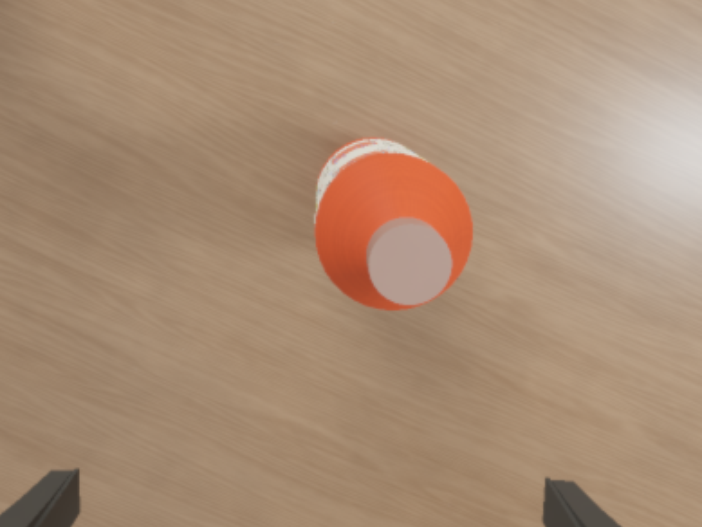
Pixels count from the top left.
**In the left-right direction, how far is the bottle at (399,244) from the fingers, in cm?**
Right by 3.0 cm.

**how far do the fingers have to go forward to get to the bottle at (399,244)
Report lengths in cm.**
Around 10.8 cm.

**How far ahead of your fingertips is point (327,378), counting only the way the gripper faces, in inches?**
Around 11.0 in.

